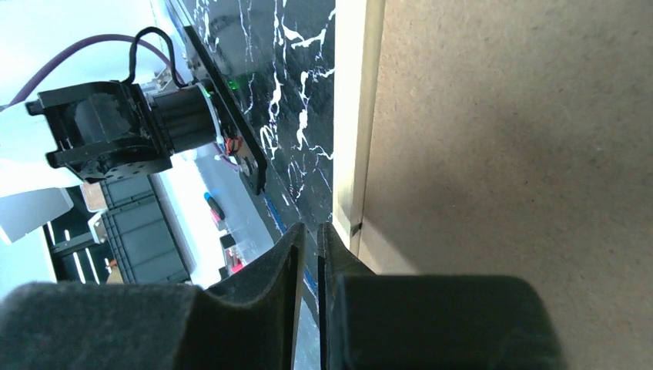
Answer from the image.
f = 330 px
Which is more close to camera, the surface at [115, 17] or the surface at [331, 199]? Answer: surface at [331, 199]
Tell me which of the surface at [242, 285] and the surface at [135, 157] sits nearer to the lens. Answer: surface at [242, 285]
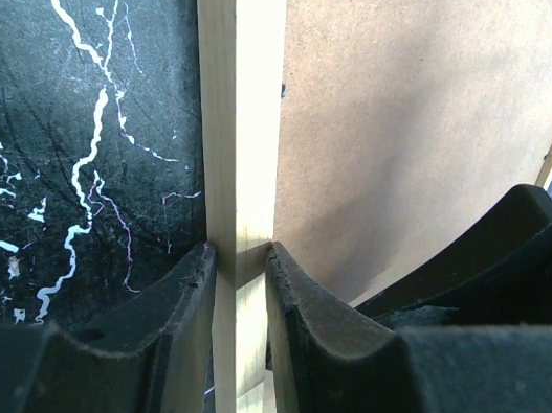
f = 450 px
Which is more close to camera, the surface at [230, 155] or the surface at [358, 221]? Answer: surface at [230, 155]
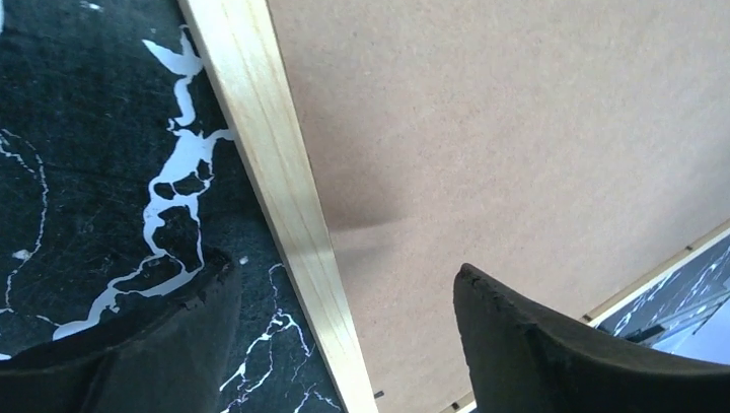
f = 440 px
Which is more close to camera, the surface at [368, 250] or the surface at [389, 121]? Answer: surface at [389, 121]
